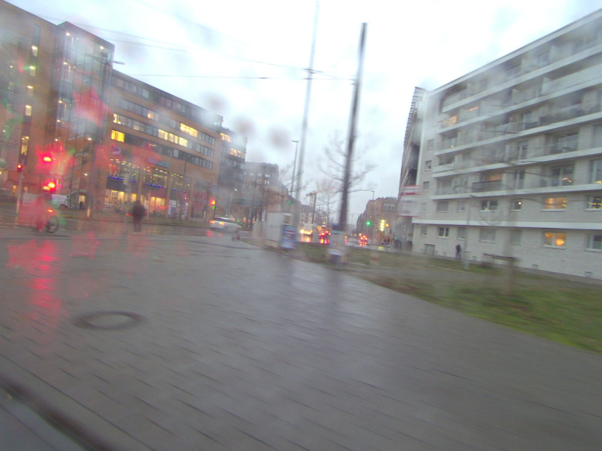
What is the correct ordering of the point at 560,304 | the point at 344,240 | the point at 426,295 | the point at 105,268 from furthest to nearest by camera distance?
the point at 344,240, the point at 560,304, the point at 426,295, the point at 105,268

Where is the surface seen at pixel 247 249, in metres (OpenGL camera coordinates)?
(-2.41, -1.06, -17.08)

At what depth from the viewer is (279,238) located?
1864cm

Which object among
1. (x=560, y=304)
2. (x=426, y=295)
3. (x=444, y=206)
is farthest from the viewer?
(x=444, y=206)

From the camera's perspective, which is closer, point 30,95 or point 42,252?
point 42,252

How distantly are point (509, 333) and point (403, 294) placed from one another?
2.96 metres

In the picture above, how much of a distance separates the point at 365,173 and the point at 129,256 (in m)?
10.8

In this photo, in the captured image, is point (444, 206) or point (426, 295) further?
point (444, 206)

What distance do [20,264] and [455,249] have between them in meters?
43.3

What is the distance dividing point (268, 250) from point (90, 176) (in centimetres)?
1952

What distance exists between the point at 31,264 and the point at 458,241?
42.9 metres

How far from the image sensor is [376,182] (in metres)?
17.3

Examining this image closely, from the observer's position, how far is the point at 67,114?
11.8m

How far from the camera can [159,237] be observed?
64.7 feet

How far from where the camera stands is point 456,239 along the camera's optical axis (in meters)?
43.7

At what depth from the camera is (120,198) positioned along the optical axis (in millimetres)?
76768

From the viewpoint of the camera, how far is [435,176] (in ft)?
154

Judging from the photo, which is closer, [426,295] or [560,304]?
[426,295]

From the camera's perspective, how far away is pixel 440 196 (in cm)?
4554

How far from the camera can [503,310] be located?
8085mm

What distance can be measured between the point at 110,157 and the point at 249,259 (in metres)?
71.9

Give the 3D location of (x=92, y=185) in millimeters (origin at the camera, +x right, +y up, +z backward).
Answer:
(-16261, 3009, -29881)

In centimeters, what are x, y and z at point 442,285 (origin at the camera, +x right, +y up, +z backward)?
(438, -176, -1122)
